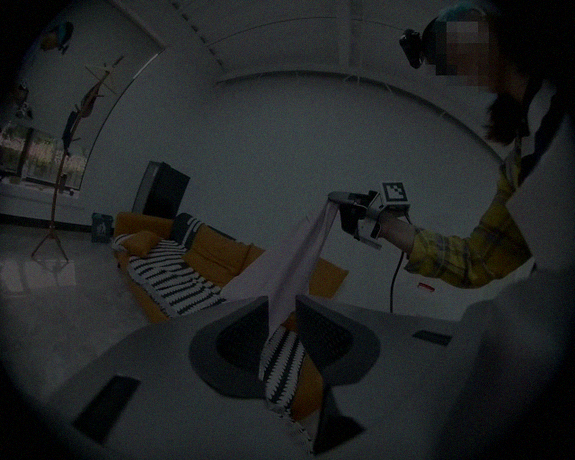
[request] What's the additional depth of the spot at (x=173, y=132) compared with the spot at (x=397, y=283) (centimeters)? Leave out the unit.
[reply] 59.5
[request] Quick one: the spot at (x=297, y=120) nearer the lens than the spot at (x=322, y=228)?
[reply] no
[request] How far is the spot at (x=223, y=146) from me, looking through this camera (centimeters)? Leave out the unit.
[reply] 126.8
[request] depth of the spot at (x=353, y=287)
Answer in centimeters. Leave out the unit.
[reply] 83.4
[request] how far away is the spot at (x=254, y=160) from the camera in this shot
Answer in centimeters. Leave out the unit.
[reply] 114.6
